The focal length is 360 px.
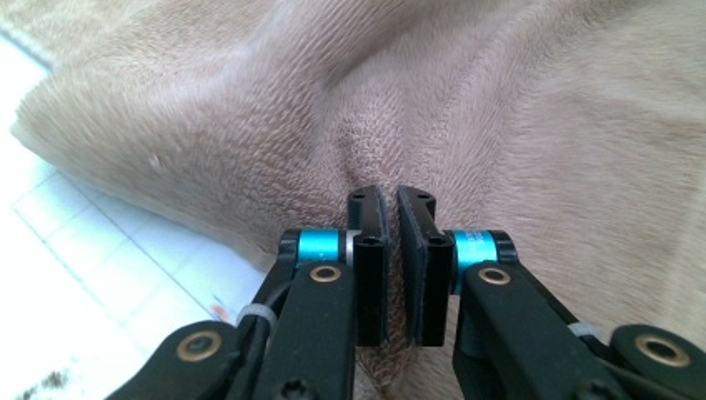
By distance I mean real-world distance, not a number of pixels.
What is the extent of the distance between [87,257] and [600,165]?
19.0 cm

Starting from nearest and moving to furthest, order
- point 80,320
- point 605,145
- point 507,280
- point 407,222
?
point 507,280
point 407,222
point 80,320
point 605,145

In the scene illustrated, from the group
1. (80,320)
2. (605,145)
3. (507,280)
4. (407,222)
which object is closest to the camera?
(507,280)

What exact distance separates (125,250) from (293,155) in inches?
2.85

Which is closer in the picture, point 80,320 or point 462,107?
point 80,320

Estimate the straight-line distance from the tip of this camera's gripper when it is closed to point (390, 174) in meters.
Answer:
0.02

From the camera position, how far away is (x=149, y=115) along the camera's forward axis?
0.328 ft

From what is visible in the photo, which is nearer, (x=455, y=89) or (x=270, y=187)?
(x=270, y=187)

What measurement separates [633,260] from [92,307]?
0.18 meters

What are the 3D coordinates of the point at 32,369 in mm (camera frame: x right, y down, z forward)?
(-97, 51, 109)

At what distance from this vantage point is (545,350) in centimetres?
5.3

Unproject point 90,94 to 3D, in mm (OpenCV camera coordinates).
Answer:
(-77, -31, 105)

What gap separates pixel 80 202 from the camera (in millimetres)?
137

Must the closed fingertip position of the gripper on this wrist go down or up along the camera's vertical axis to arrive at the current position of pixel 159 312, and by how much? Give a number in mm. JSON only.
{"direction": "down", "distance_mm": 29}

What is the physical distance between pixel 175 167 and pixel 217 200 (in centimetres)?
1.4

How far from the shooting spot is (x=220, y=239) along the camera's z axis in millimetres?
115

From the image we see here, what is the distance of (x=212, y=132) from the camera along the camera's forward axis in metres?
0.10

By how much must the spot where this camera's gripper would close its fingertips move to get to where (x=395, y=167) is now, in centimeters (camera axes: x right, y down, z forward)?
(0.4, -1.8, 0.6)

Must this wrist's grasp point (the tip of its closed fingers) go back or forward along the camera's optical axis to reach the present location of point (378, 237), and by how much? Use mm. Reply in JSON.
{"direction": "back", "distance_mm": 33}

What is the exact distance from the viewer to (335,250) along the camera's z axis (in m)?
0.08

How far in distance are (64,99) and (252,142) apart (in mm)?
58

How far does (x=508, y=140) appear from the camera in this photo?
145mm

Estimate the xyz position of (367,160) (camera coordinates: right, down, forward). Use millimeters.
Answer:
(4, -13, 118)

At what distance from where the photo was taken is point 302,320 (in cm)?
5.8

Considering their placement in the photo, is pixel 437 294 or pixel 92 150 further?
pixel 92 150

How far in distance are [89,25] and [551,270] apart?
244 millimetres

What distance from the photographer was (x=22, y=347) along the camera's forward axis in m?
0.11
